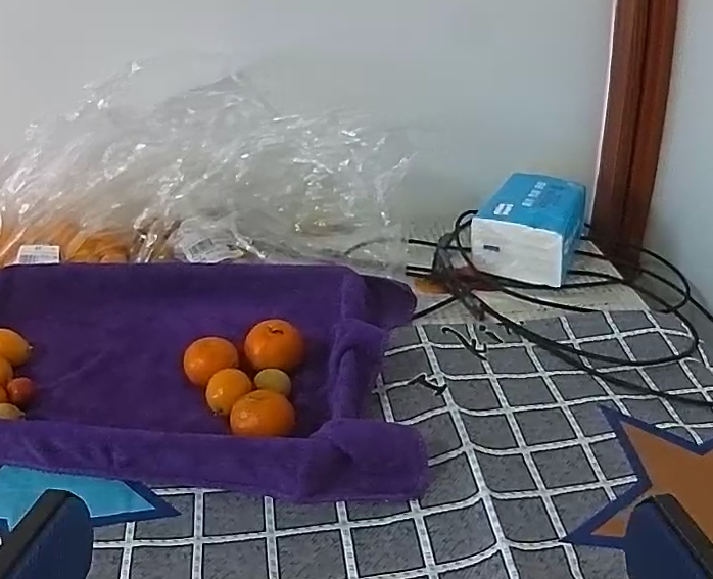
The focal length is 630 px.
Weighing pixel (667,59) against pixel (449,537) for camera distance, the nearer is pixel (449,537).
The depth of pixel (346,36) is 60.4 centimetres.
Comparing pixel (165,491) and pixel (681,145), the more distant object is pixel (681,145).
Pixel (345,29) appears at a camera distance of 60.1 centimetres.
